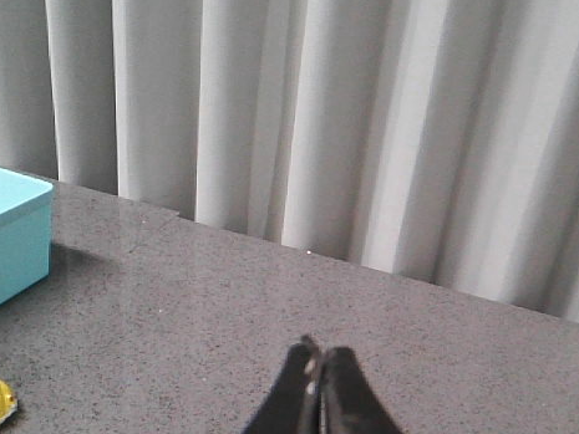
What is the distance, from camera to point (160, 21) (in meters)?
0.729

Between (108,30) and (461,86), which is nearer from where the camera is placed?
(461,86)

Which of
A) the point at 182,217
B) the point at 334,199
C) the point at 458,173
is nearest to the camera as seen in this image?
the point at 458,173

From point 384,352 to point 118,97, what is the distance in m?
0.450

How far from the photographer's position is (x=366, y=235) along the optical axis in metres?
0.755

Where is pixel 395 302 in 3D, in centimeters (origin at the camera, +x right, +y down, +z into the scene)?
(11.9, 9.7, 68.1)

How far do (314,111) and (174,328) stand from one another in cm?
28.3

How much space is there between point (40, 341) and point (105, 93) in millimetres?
371

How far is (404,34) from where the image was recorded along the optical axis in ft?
2.104

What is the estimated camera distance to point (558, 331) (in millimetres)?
657

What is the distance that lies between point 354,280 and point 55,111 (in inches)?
17.78

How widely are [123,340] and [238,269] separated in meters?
0.170

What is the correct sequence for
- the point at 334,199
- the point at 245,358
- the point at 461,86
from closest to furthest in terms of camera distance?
the point at 245,358, the point at 461,86, the point at 334,199

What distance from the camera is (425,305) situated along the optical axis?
0.681m

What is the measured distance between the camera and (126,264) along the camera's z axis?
2.294ft

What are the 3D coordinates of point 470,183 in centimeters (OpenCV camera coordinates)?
(20.8, -3.9, 69.2)

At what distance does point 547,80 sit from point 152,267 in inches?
18.32

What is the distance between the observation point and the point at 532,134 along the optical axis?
62.6cm

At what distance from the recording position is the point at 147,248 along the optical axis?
73.4cm

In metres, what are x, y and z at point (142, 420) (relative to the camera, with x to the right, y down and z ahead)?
(-0.117, 0.163, 0.497)

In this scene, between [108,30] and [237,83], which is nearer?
[237,83]

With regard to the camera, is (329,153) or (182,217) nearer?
(329,153)

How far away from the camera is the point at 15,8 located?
79.6 centimetres
